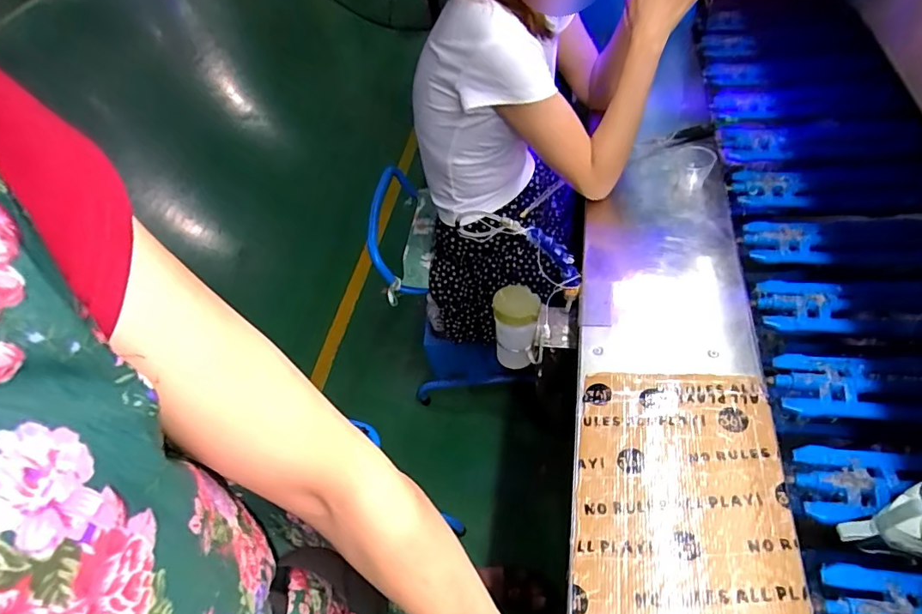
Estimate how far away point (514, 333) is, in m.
0.80
